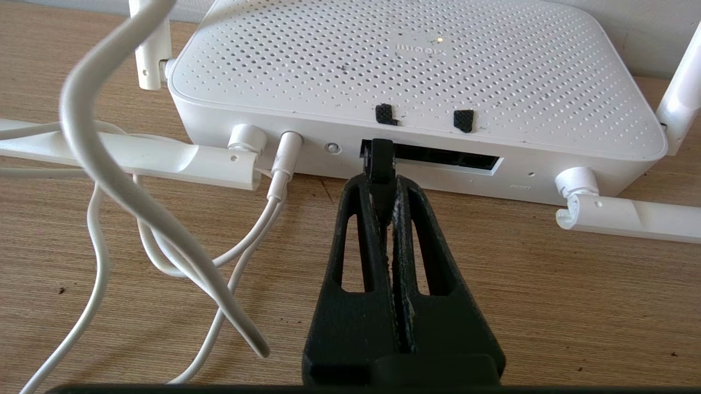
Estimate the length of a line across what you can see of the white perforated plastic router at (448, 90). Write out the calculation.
Actual span ≈ 21.1 cm
Edges: (177, 58), (654, 115)
Span in the image = sqrt((654 - 177)^2 + (115 - 58)^2) = 480 px
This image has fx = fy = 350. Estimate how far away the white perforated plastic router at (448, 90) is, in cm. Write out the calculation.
Depth = focal length * actual span / span in the image = 350 * 21.1 / 480 = 15.4 cm
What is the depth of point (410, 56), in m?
0.162
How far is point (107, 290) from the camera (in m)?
0.131
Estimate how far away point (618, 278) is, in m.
0.149
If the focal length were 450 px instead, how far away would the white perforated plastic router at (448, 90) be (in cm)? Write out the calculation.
Depth = focal length * actual span / span in the image = 450 * 21.1 / 480 = 19.8 cm
